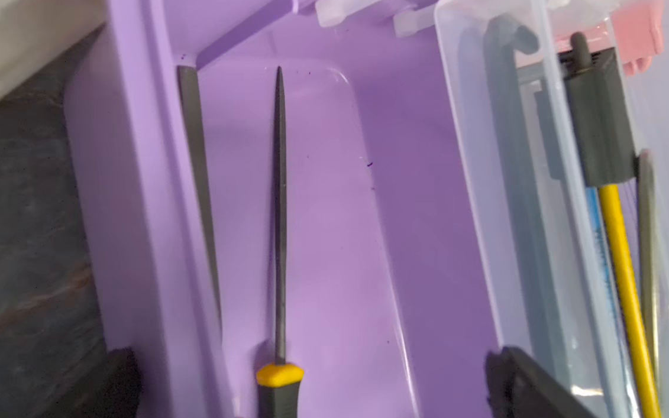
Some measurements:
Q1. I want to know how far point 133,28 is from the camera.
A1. 7.0 centimeters

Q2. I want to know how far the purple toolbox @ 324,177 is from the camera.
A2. 18.4 centimeters

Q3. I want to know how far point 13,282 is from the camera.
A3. 10.3 centimeters

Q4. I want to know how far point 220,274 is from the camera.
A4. 14.7 centimeters

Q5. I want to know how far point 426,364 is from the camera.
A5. 20.9 centimeters

